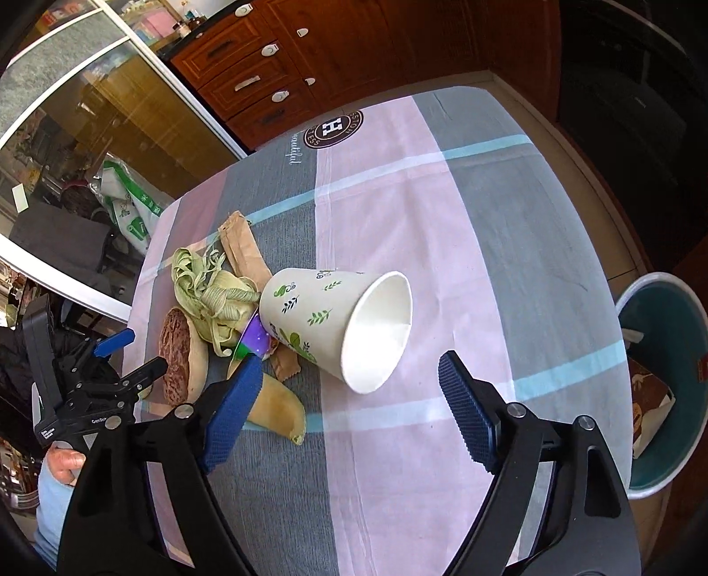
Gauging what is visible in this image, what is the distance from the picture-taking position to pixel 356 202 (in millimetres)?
241

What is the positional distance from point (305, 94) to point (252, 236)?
1040mm

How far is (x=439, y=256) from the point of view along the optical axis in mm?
193

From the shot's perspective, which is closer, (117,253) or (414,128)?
(414,128)

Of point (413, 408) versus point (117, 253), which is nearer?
point (413, 408)

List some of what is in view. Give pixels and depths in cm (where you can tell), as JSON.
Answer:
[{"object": "pale yellow rind", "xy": [279, 408], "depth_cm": 17.7}, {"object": "purple wrapper", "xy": [257, 339], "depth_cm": 18.1}, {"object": "white paper cup", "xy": [341, 328], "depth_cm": 12.4}, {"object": "teal bin", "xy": [664, 377]}]

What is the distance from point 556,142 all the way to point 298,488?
3.812 ft

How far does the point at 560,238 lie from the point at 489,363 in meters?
0.111

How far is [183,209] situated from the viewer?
1.259 feet

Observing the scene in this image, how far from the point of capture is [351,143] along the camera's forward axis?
28.0 centimetres

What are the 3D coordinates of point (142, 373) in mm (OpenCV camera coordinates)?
(-179, 76, 176)

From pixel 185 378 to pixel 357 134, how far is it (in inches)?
13.13

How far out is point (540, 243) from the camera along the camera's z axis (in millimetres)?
165

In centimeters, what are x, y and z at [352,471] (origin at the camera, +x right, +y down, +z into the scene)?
(0.1, 12.7, 15.6)

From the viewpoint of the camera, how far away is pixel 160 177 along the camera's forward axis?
0.764 meters

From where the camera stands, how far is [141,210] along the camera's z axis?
2.396ft

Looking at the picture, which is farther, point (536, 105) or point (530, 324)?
point (536, 105)

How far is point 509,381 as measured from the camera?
14.3cm
